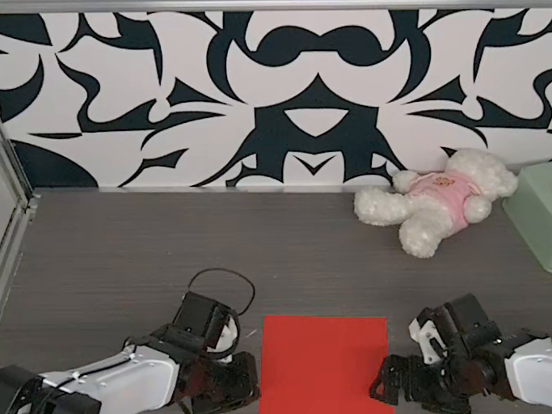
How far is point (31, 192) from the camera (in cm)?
124.6
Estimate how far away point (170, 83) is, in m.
1.079
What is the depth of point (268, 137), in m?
1.163
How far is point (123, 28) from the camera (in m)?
0.993
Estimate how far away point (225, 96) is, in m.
1.101
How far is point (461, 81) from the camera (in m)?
1.081
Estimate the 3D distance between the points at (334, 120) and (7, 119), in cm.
60.7
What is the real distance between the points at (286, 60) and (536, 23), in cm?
41.3
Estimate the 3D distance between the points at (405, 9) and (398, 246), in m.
0.381
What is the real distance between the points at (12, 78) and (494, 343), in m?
0.892
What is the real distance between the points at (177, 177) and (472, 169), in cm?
57.3
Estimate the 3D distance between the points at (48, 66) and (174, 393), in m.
0.660
